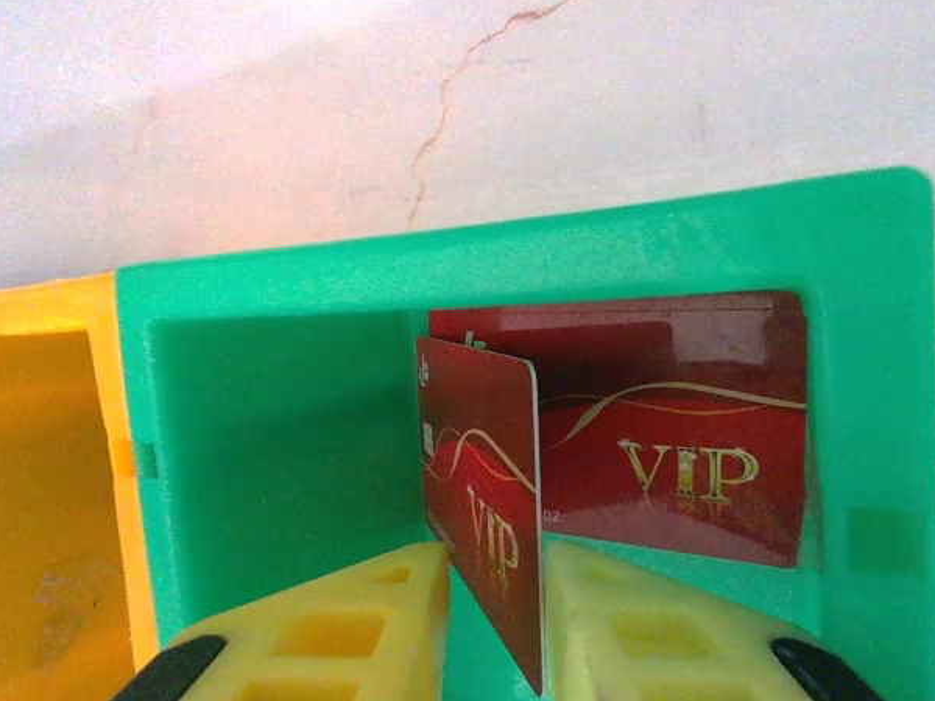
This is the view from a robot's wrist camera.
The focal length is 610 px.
remaining stroke from fingertips to the yellow bin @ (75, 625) = 7cm.
Cam-frame fingertip up/down to face the yellow bin = Down.
TCP to the red card @ (477, 393) along tool axis = 4cm.
the yellow bin left or right of hand = Left.
planar fingertip move to the red card @ (477, 393) = 0cm left; 1cm up.
